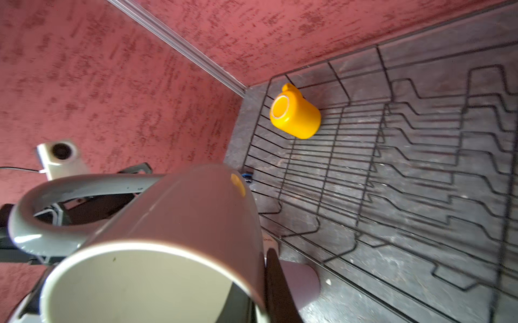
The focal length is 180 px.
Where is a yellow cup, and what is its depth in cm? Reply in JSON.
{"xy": [295, 116], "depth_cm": 38.2}
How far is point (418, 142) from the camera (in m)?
0.302
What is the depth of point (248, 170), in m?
0.612
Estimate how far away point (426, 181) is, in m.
0.281
